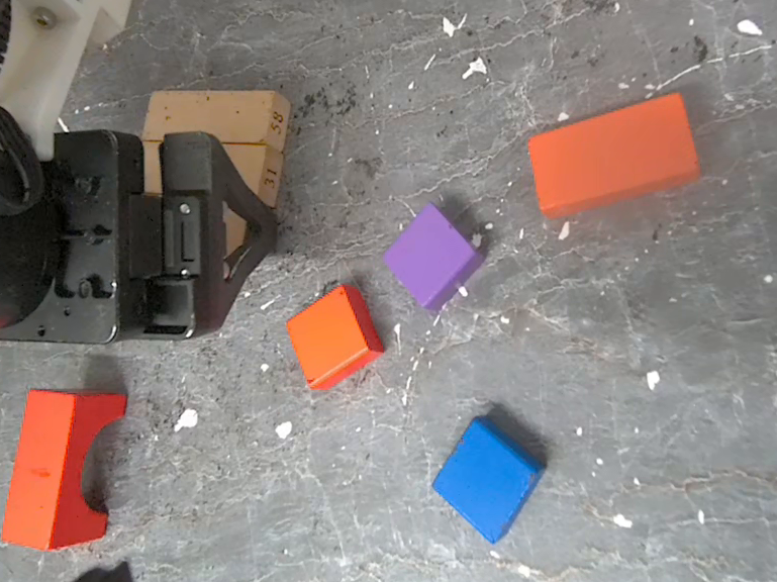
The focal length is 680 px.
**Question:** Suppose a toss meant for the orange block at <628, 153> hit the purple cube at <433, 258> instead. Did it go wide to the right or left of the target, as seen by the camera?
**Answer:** Left.

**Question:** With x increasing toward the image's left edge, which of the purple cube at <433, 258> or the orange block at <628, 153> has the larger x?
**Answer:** The purple cube.

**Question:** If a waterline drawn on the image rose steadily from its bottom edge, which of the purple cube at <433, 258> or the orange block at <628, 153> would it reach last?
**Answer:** The orange block.

